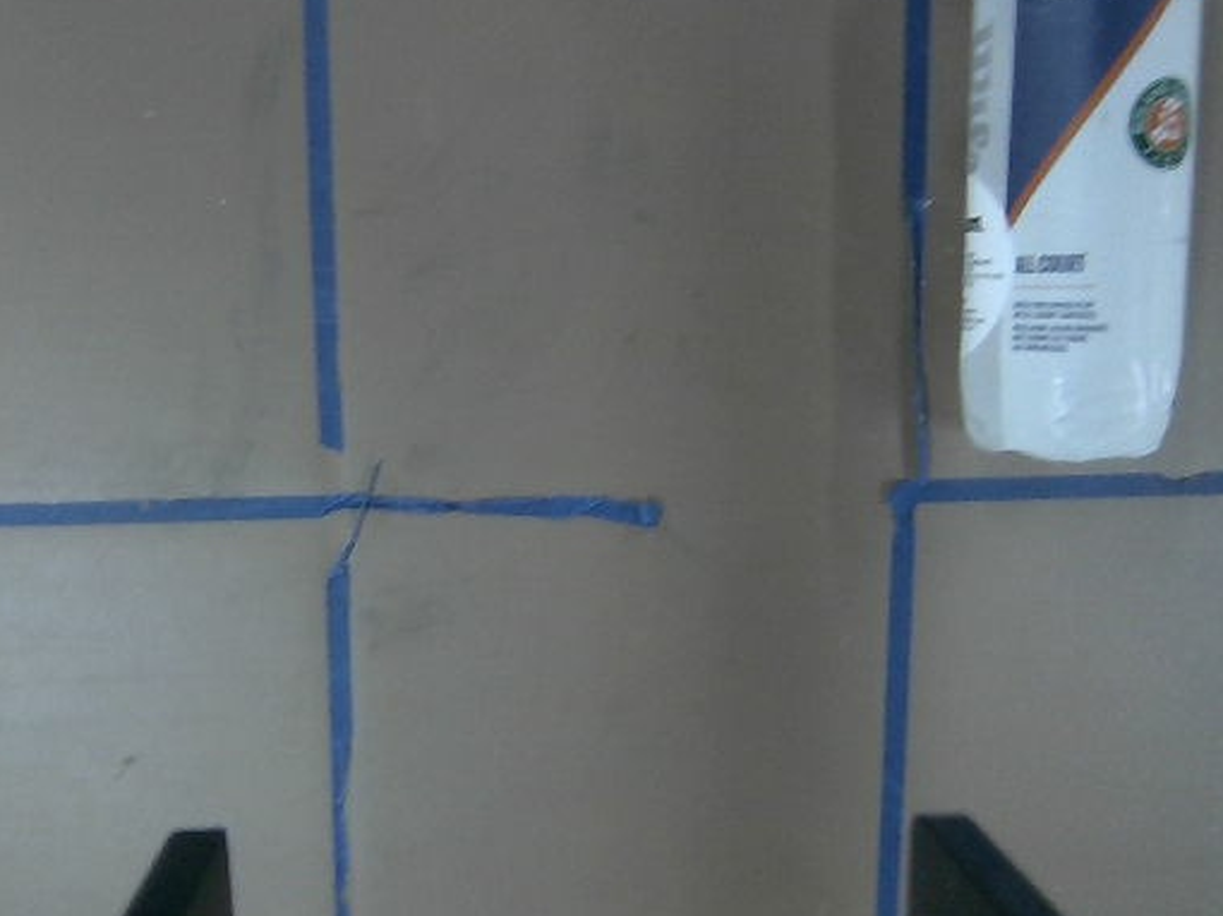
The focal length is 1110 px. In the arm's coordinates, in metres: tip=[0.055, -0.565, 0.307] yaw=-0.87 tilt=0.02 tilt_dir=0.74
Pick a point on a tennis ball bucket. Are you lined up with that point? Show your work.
Tennis ball bucket: at (1077, 181)
Where the gripper would land: (515, 525)
Offset right in the image ~ 0.196 m
Offset up in the image ~ 0.127 m
Image right, in the arm's axes = (cos(yaw), sin(yaw)) = (cos(-0.87), sin(-0.87)) = (0.645, -0.764)
Image up, in the arm's axes = (-sin(yaw), cos(yaw)) = (0.764, 0.645)
Move = offset right * image right + offset up * image up = 0.196 * (0.645, -0.764) + 0.127 * (0.764, 0.645) = (0.223, -0.068) m
Goal = tip + move = (0.055, -0.565) + (0.223, -0.068) = (0.278, -0.633) m
Length of the move = sqrt(0.223**2 + (-0.068)**2) = 0.233 m
Lined up (within 0.02 m)? 0.233 >= 0.02, so no
